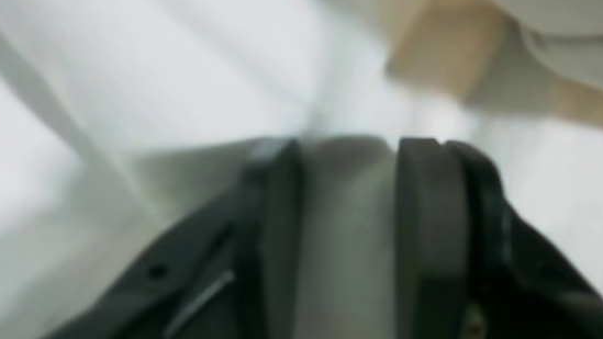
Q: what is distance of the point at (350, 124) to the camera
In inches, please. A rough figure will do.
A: 5 in
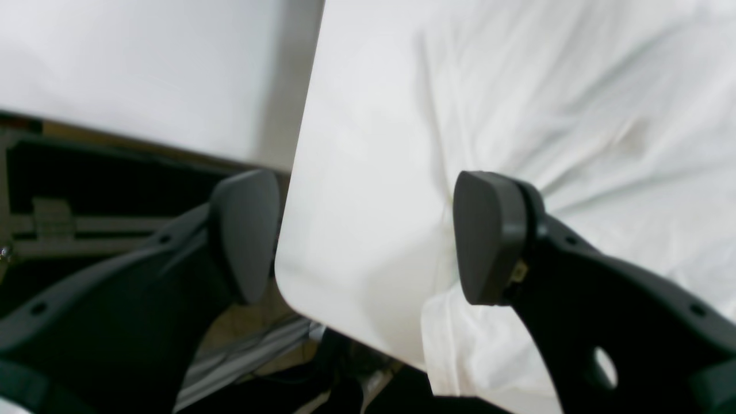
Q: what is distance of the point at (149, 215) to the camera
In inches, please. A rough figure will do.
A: 31 in
